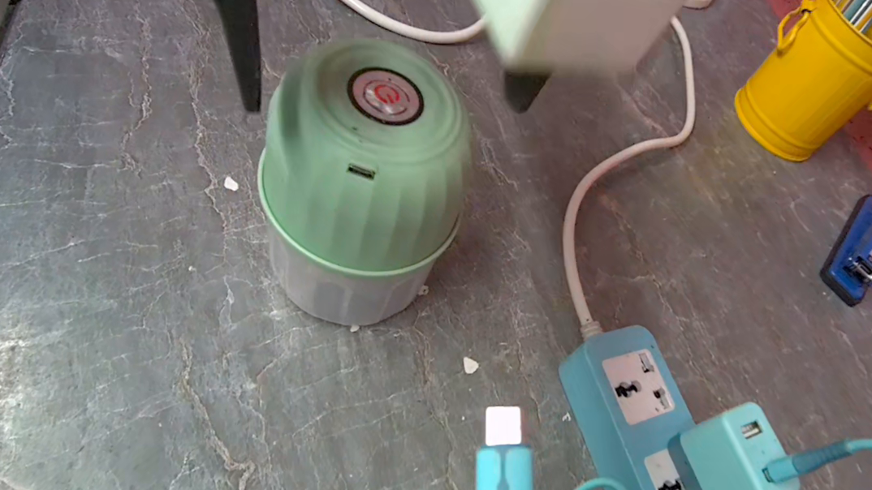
<question>Which has less clearance from the photo's bottom edge, the mint-green cordless meat grinder or the teal adapter?
A) the mint-green cordless meat grinder B) the teal adapter</question>
<answer>B</answer>
<question>Turn this photo 90° to the right: does the mint-green cordless meat grinder end up below or above the teal adapter?
A) above B) below</question>
<answer>A</answer>
<question>If the mint-green cordless meat grinder were moved to the other side of the teal adapter, which way would it travel in the picture, left or right?
A) left B) right</question>
<answer>B</answer>
<question>Sweeping a ruler's edge bottom-to-top across the picture, which object does it meet first, the teal adapter or the mint-green cordless meat grinder?
A) the mint-green cordless meat grinder B) the teal adapter</question>
<answer>B</answer>
